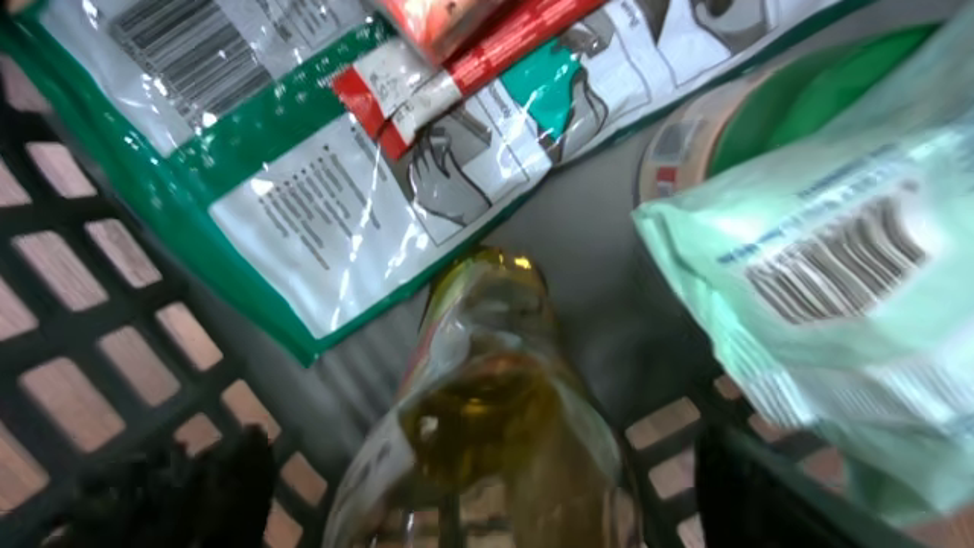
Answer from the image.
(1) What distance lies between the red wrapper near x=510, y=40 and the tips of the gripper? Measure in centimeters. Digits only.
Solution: 12
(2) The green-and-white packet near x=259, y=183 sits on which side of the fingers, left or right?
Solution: left
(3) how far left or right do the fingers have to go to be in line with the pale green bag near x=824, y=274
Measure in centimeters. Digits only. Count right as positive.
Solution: +5
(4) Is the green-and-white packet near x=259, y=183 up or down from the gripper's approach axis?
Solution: up
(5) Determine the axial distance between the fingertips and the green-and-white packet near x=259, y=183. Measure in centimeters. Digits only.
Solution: 9
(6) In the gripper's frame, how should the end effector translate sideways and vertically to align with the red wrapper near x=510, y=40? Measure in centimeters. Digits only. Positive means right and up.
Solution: [+1, +7]
